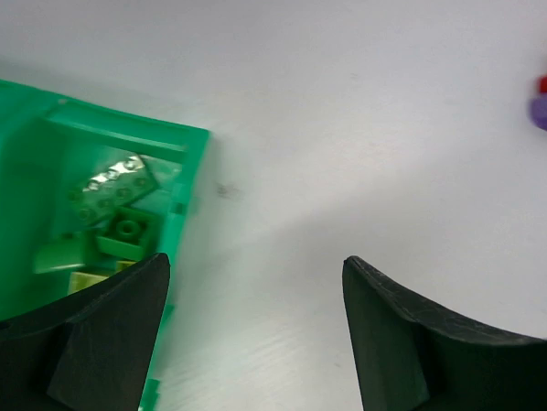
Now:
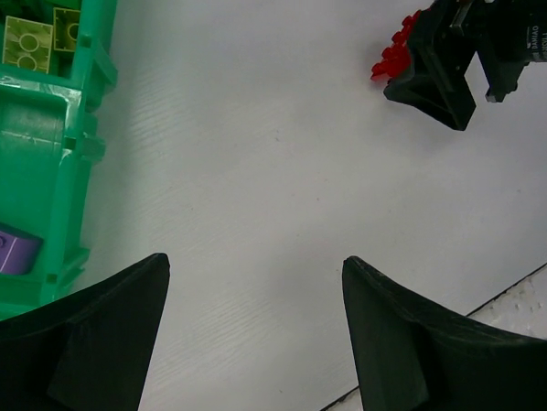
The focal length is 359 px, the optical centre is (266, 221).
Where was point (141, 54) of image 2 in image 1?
[200, 283]
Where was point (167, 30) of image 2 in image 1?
[229, 258]
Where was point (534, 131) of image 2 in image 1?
out of view
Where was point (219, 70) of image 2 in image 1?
[279, 298]
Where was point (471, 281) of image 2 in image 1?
out of view
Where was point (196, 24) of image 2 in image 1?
[258, 251]
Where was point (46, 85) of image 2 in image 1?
hidden
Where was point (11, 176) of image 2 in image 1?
hidden
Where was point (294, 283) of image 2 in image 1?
out of view
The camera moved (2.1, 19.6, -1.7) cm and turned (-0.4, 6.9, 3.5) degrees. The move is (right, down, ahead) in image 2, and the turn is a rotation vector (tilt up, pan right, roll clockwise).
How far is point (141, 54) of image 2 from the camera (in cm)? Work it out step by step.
Same point in image 1: (200, 283)
Lens distortion: small
With the camera's turn undone = (200, 283) rotated by (0.4, -6.9, -3.5) degrees = (158, 288)
Shift in y = 288 - 54 = 234 px
Pixels from centre = 288 - 221 = 67 px
Depth = (focal length * move down - pixels from centre * move ahead) / shift = (359 * 19.6 - 67 * (-1.7)) / 234 = (7036.4 - (-113.9)) / 234 = 7150.3 / 234 = 30.6 cm
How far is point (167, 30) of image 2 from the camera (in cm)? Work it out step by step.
Same point in image 1: (229, 258)
Lens distortion: small
With the camera's turn undone = (229, 258) rotated by (0.4, -6.9, -3.5) degrees = (187, 260)
Shift in y = 260 - 30 = 230 px
Pixels from centre = 260 - 221 = 39 px
Depth = (focal length * move down - pixels from centre * move ahead) / shift = (359 * 19.6 - 39 * (-1.7)) / 230 = (7036.4 - (-66.3)) / 230 = 7102.7 / 230 = 30.9 cm
